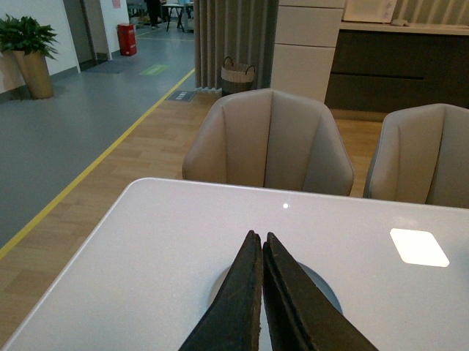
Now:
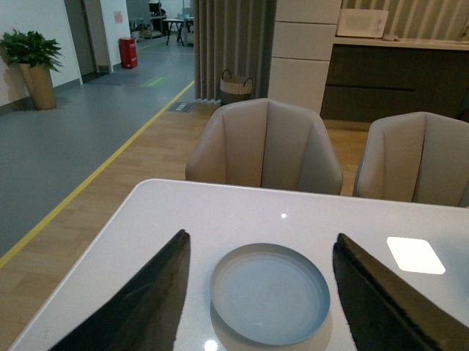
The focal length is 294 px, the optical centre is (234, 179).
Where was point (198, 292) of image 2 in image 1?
[194, 312]
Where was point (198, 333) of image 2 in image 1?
out of view
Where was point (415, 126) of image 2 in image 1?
[432, 120]
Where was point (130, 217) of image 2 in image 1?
[120, 221]
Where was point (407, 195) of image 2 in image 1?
[422, 196]
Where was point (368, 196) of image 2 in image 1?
[381, 196]
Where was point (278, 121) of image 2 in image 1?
[282, 114]
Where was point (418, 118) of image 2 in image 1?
[436, 111]
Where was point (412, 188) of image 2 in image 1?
[428, 187]
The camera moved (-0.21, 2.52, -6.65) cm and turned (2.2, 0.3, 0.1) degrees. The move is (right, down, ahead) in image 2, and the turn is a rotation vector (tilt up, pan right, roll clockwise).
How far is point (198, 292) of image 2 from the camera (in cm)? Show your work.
Match in image 1: (194, 312)
Lens distortion: small
With the camera's turn undone = (194, 312) rotated by (-2.2, -0.3, -0.1) degrees = (192, 326)
Parallax in y = 326 - 292 = 34 px
Pixels from centre = 326 - 179 = 147 px
Depth = (focal length × move down - pixels from centre × move ahead) / parallax = (294 × 2.52 - 147 × (-6.65)) / 34 = (740.88 - (-977.55)) / 34 = 1718.43 / 34 = 50.5 cm
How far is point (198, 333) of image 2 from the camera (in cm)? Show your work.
Match in image 1: out of view, so can't triangulate
Depth ≈ 43.4 cm
